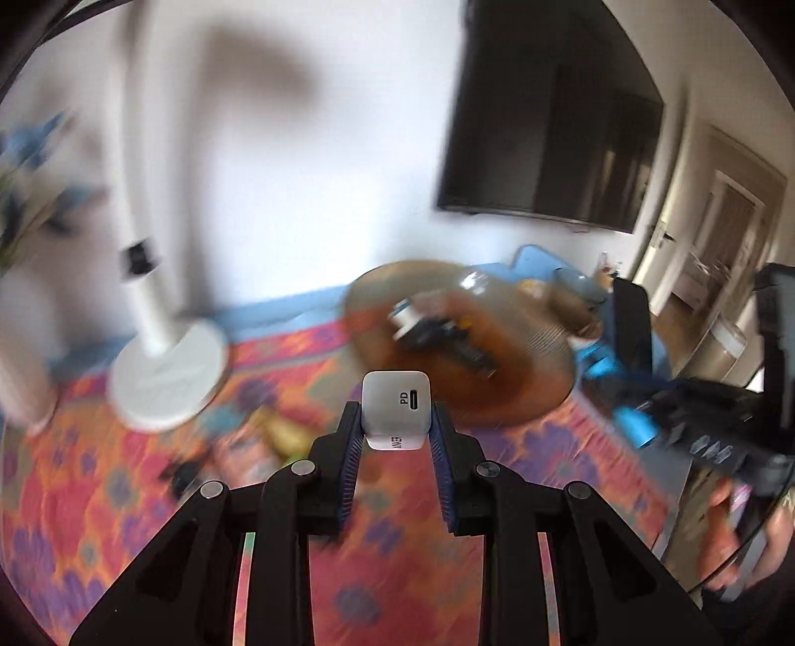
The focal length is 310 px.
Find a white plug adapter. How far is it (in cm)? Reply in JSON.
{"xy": [396, 398], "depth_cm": 11.7}
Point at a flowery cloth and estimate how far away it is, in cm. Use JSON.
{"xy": [423, 591], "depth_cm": 16.7}
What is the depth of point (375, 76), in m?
0.29
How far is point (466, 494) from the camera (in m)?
0.07
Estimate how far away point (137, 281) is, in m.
0.22
